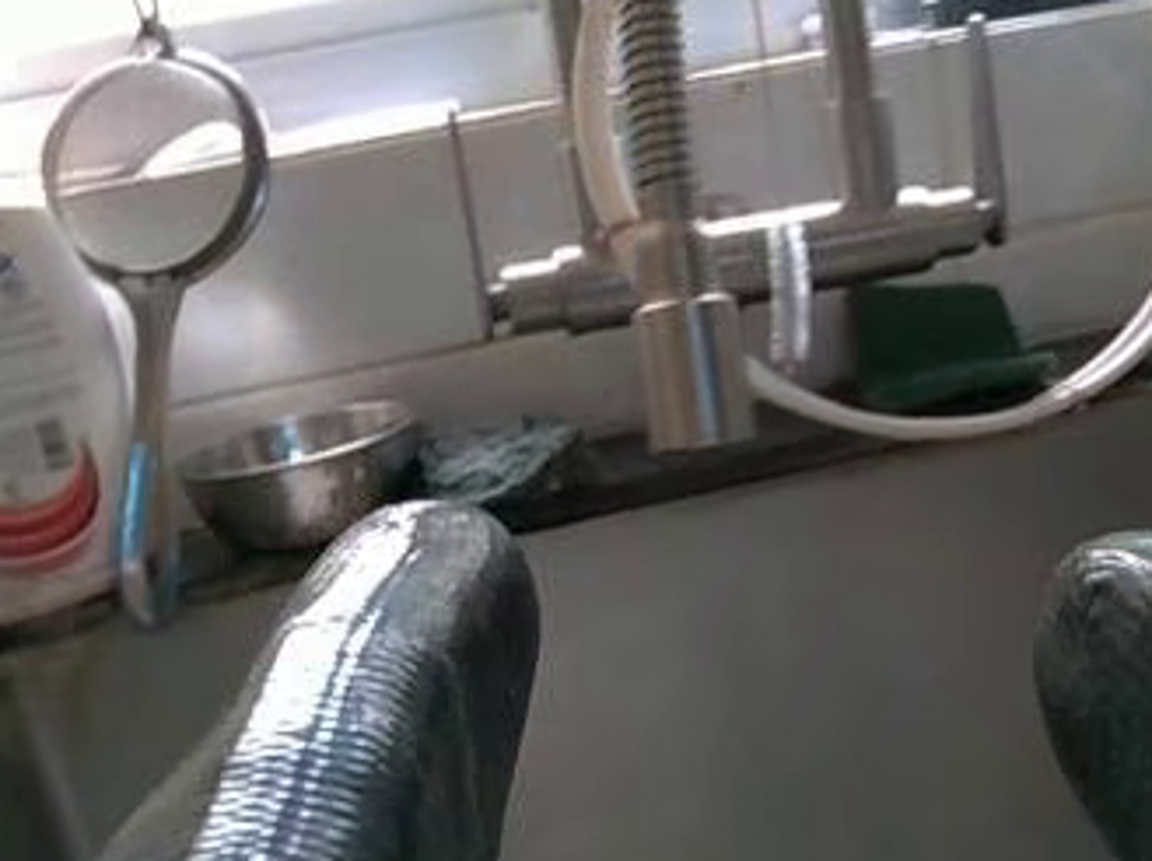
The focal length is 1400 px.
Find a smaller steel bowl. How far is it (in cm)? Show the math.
Pixel: (288, 484)
Edges: (194, 505), (413, 459)
Apparent size = √((413 - 194)² + (505 - 459)²) = 224 px
True size ≈ 7.6 cm
Distance from the camera = focal length × true size / apparent size = 1400 × 7.6 / 224 = 47.5 cm
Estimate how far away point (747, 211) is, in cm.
52.7
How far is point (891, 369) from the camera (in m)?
0.53
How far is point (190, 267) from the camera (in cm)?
47.6
